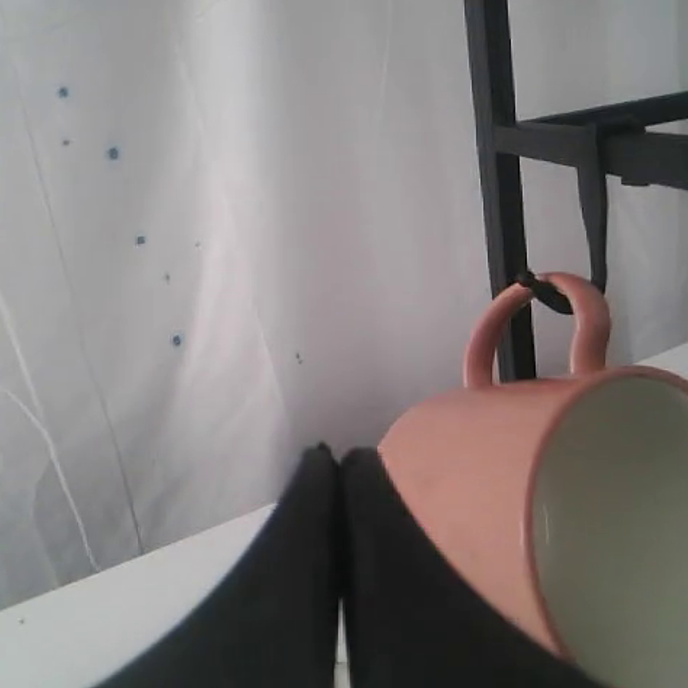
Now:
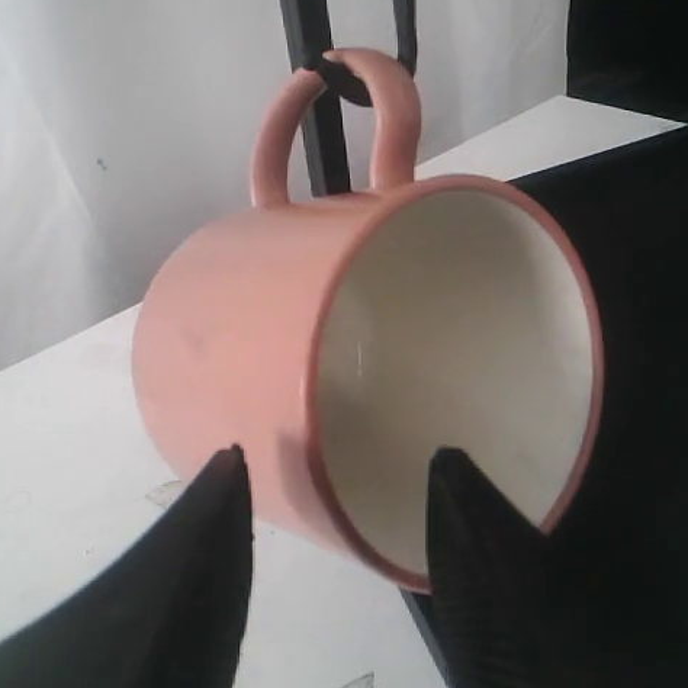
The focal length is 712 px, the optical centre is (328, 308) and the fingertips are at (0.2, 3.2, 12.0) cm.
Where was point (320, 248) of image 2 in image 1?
[529, 416]
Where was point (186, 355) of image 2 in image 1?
[417, 493]
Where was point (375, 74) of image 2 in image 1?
[575, 291]
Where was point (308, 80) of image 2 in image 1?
[520, 293]
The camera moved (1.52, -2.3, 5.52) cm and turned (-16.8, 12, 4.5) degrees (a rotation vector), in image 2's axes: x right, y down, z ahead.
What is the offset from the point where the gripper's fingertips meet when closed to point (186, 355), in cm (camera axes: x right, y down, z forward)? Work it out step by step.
Same point in image 1: (417, 493)
Lens distortion: small
Corrected for the turn = (417, 493) rotated by (16.8, -12, -4.5) degrees = (272, 278)
Parallax in x = 272 − 186 = 86 px
Pixels from centre = 272 − 328 = -56 px
Depth = (focal length × move right − pixels from centre × move ahead) / parallax = (712 × 1.52 − (-56) × 5.52) / 86 = (1082.24 − (-309.12)) / 86 = 1391.36 / 86 = 16.2 cm
Right of the camera = (x − centre x) × depth / focal length = (186 − 328) × 16.2 / 712 = -3.2 cm
Down from the camera = (y − centre y) × depth / focal length = (355 − 308) × 16.2 / 712 = 1.1 cm
Offset = (right, down, depth) − fingertips = (-3.2, 1.1, 16.2) − (0.2, 3.2, 12.0) = (-3.4, -2.1, 4.2) cm
If I closed now, would that point be between the fingertips? no
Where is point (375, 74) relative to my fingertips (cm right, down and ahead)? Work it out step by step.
Same point in image 1: (575, 291)
Lens distortion: small
Corrected for the turn = (575, 291) rotated by (16.8, -12, -4.5) degrees = (415, 66)
Parallax in x = 415 − 375 = 40 px
Pixels from centre = 415 − 328 = 87 px
Depth = (focal length × move right − pixels from centre × move ahead) / parallax = (712 × 1.52 − 87 × 5.52) / 40 = (1082.24 − 480.24) / 40 = 602 / 40 = 15.1 cm
Right of the camera = (x − centre x) × depth / focal length = (375 − 328) × 15.1 / 712 = 1.0 cm
Down from the camera = (y − centre y) × depth / focal length = (74 − 308) × 15.1 / 712 = -5.0 cm
Offset = (right, down, depth) − fingertips = (1.0, -5.0, 15.1) − (0.2, 3.2, 12.0) = (0.8, -8.2, 3.1) cm
If I closed now, would that point be between the fingertips? no
